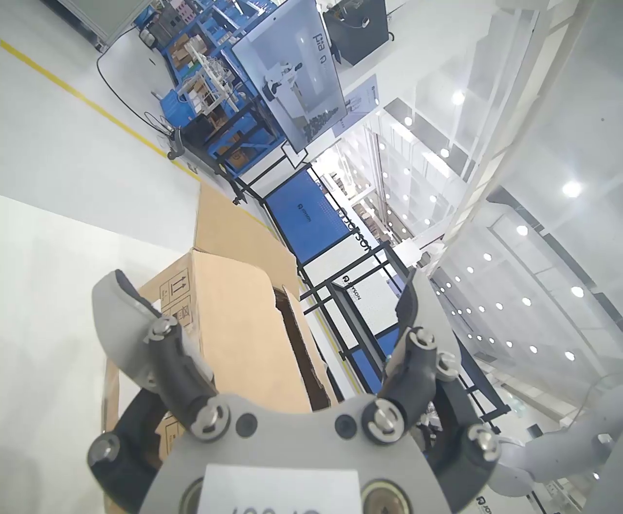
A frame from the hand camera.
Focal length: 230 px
### Which sits closer to the camera, the surface at column 286, row 206 or the surface at column 405, row 205, in this frame?
The surface at column 286, row 206

### Distance of the surface at column 378, row 109 from the lens in feet?
11.9 ft

### I'd like to know how much farther the surface at column 355, row 157 is than the surface at column 81, row 458 from where the camera is. I need it in feet.
20.1 ft

